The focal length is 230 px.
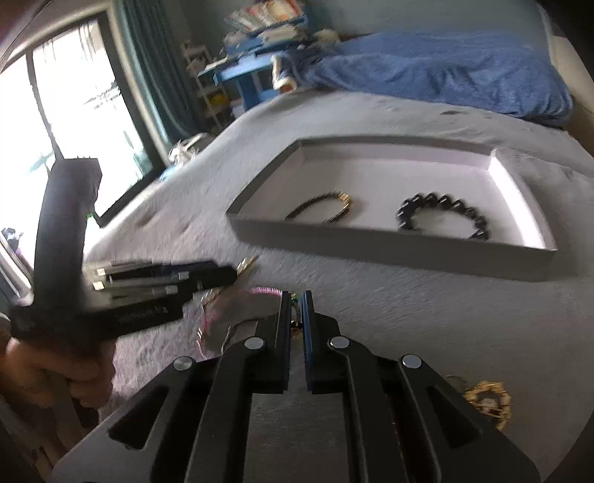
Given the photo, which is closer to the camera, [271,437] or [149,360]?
[271,437]

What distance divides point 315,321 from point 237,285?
11.1cm

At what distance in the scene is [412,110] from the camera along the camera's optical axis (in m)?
0.46

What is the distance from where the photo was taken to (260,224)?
189mm

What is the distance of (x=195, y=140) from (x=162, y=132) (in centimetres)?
41.0

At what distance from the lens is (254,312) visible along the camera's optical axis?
16.5 cm

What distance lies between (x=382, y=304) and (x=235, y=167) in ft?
1.13

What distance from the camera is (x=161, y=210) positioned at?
1.114ft

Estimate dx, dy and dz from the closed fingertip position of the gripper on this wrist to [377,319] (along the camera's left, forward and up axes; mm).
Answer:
(-53, 8, -13)

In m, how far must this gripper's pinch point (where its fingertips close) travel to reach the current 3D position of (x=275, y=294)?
0.05

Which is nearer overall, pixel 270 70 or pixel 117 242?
pixel 117 242

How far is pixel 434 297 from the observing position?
135 millimetres

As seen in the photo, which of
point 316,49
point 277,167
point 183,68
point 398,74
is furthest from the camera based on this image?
point 183,68

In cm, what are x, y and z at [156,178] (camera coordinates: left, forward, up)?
(127.1, 177.3, 60.6)

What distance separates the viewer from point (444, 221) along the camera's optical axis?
0.18 meters

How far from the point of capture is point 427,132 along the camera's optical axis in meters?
0.35

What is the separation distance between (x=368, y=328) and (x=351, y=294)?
0.03m

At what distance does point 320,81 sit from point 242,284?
0.99m

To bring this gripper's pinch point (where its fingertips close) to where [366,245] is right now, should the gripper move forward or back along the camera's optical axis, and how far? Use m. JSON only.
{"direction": "forward", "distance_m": 0.030}

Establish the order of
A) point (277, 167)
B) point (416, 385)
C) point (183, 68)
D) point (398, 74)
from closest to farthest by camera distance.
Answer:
point (416, 385) < point (277, 167) < point (398, 74) < point (183, 68)

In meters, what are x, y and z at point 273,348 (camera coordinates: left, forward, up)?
(0.008, 0.080, -0.039)

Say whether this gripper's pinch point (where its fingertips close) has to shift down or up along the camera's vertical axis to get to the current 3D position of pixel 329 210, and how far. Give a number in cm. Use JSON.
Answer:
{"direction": "up", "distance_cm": 7.0}

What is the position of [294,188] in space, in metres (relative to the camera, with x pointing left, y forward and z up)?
(-0.001, 0.279, 0.069)

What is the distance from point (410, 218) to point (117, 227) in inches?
17.86

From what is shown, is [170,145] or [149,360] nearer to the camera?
[149,360]

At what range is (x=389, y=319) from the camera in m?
0.14

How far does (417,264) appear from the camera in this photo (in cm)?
15.3
